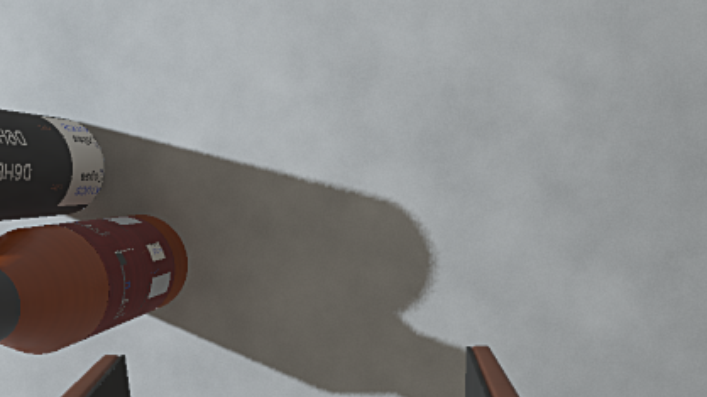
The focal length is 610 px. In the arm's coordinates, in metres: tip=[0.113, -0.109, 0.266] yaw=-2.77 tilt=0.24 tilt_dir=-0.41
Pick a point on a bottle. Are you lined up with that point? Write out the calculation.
Bottle: at (54, 284)
Spot straight below the gripper: (389, 275)
Error right in the image ≈ -0.118 m
Error up in the image ≈ 0.011 m
Image right, in the arm's axes = (cos(yaw), sin(yaw)) = (cos(-2.77), sin(-2.77)) = (-0.932, -0.363)
Image up, in the arm's axes = (-sin(yaw), cos(yaw)) = (0.363, -0.932)
Move = error right * image right + error up * image up = -0.118 * (-0.932, -0.363) + 0.011 * (0.363, -0.932) = (0.114, 0.033) m
Target = tip + move = (0.113, -0.109) + (0.114, 0.033) = (0.227, -0.076) m
Length of the move = sqrt(0.114^2 + 0.033^2) = 0.119 m
Lined up (within 0.02 m)? 0.119 >= 0.02, so no
